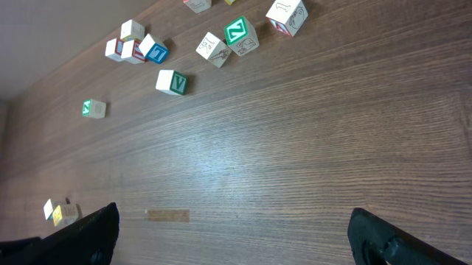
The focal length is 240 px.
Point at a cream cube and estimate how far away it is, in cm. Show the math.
Pixel: (214, 50)
Opposite edges: (202, 41), (226, 58)
Size in pixels = √((226 - 202)² + (58 - 41)²) = 29 px
Real size ≈ 3.8 cm
Distance = focal length × real size / size in pixels = 240 × 3.8 / 29 = 31.4 cm
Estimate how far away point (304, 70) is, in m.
0.265
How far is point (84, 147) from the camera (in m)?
0.487
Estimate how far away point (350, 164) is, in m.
0.225
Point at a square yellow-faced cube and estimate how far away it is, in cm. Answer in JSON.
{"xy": [66, 213], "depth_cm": 44.6}
